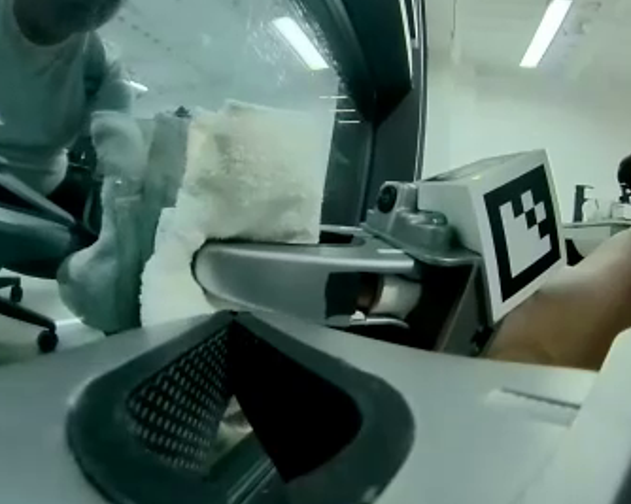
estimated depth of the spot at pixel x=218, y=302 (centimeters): 12.8
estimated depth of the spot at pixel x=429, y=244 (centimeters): 13.9
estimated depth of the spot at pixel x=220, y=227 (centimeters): 12.2
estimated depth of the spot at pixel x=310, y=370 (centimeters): 7.8
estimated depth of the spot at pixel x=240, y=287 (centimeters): 12.8
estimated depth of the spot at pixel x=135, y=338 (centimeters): 8.0
